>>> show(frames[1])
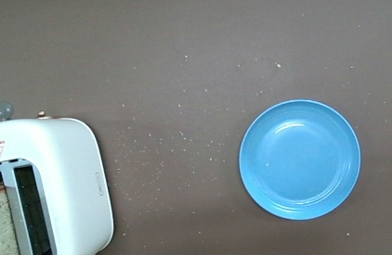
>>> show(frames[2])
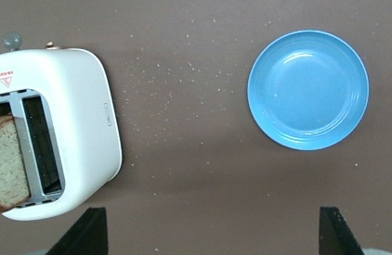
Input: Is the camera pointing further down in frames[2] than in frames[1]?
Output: Yes.
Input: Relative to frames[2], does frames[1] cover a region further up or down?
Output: Up.
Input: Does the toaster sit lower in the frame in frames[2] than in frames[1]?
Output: No.
